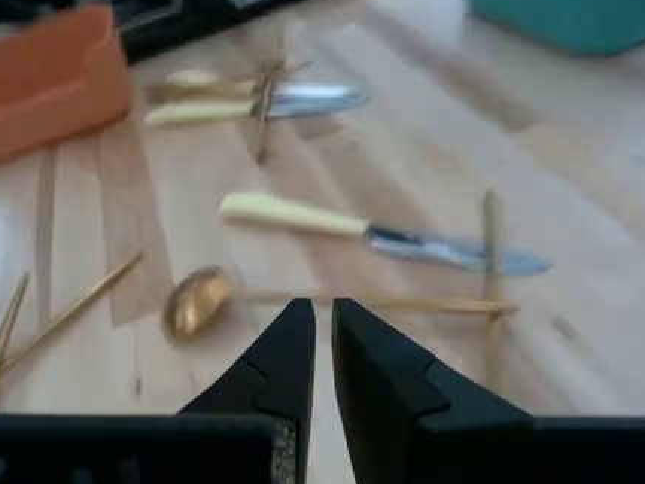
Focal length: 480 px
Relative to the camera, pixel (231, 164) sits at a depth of 40.6 cm.
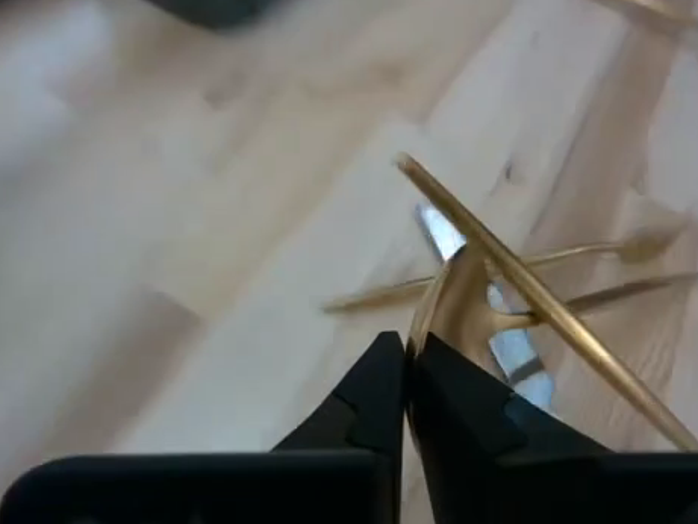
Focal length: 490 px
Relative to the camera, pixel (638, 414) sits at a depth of 19.9 cm.
